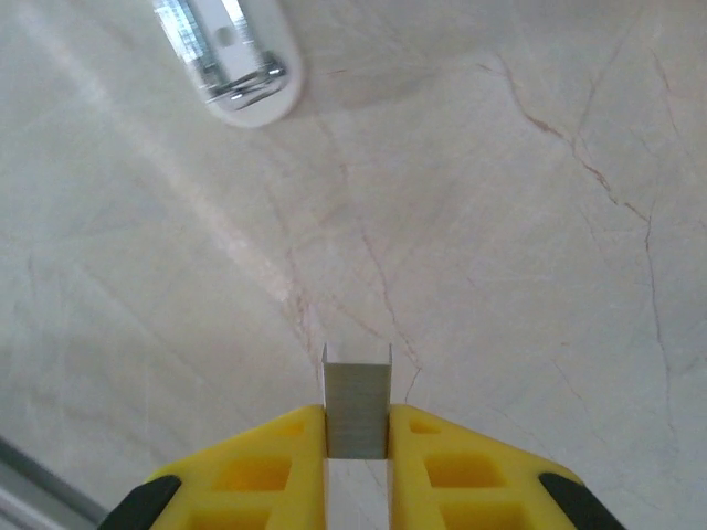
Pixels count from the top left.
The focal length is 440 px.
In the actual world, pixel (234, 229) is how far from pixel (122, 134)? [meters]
Roughly 0.042 meters in a straight line.
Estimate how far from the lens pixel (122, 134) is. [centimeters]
About 12.7 centimeters.
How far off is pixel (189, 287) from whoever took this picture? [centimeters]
Around 14.8 centimeters.
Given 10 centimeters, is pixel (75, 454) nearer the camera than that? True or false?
False.
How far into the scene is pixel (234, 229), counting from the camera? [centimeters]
Pixel (234, 229) sits about 13.8 centimeters away.
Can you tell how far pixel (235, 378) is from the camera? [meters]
0.163 meters or so.
